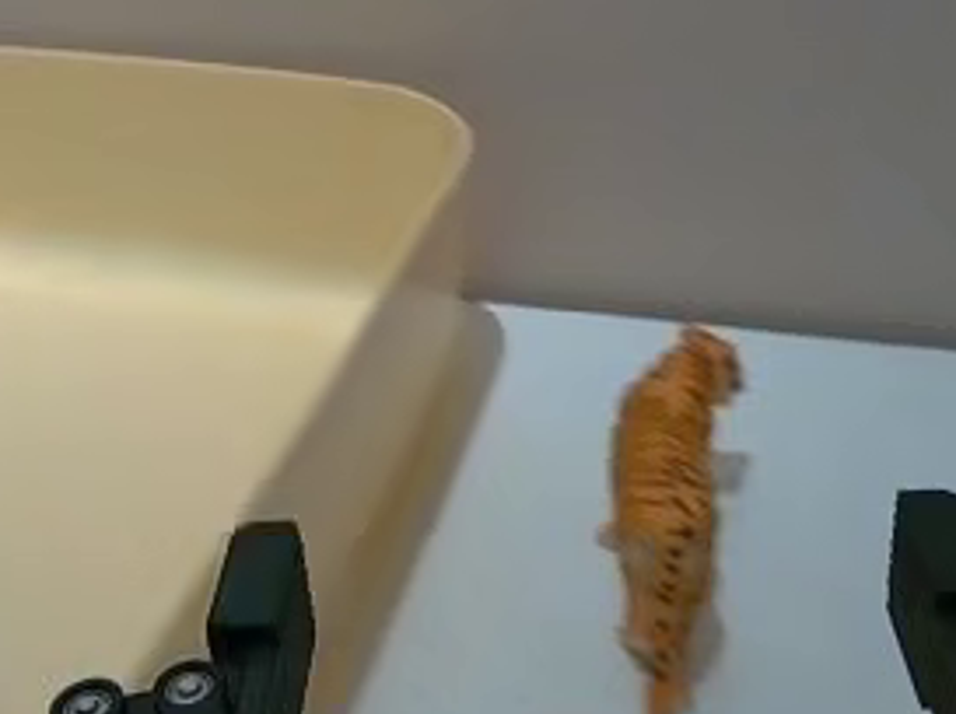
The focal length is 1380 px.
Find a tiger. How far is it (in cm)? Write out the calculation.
Pixel: (667, 481)
Opposite edges: (604, 541), (711, 556)
Span in the image = sqrt((711 - 604)**2 + (556 - 541)**2) = 108 px
Real span ~ 2.5 cm
Distance from the camera = focal length * real span / span in the image = 1380 * 2.5 / 108 = 31.9 cm
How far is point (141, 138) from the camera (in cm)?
46.9
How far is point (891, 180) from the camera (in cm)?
44.8
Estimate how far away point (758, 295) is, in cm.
47.7
